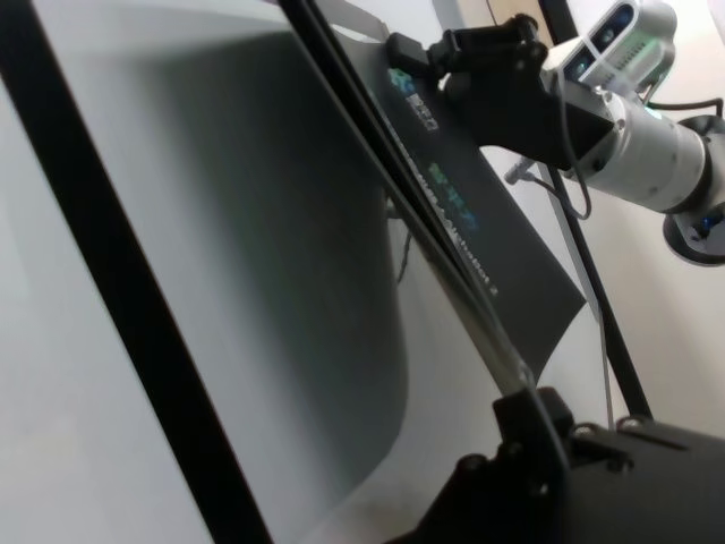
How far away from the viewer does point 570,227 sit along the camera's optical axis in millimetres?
1366

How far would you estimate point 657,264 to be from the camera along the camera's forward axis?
1445mm

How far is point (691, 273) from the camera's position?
141.6 centimetres

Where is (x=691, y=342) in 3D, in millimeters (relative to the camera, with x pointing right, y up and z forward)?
(672, -121, 1439)

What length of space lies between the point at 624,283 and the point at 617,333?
0.170 meters

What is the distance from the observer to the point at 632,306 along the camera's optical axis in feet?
4.864

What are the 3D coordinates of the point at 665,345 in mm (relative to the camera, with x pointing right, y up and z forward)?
(628, -128, 1462)

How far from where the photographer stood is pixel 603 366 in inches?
39.21

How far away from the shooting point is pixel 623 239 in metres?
1.467

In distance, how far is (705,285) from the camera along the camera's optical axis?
1.407m

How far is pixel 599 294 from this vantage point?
1340 mm
